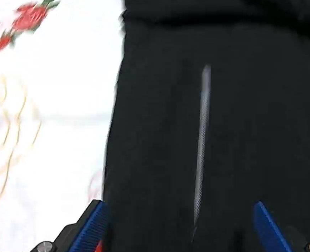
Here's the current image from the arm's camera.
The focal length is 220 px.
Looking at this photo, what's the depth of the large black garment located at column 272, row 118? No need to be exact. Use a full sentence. From the viewpoint of this photo, the large black garment located at column 272, row 118 is 165 mm away.
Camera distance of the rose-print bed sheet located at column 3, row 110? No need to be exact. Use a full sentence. The rose-print bed sheet located at column 3, row 110 sits 236 mm from the camera.
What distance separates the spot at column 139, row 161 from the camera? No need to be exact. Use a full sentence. The depth of the spot at column 139, row 161 is 160 mm.
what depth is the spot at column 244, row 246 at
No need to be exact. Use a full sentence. The depth at the spot at column 244, row 246 is 122 mm.
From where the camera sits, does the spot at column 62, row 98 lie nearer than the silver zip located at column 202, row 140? no
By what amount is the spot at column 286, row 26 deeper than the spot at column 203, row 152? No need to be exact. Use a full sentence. From the camera, the spot at column 286, row 26 is more distant than the spot at column 203, row 152 by 77 mm.
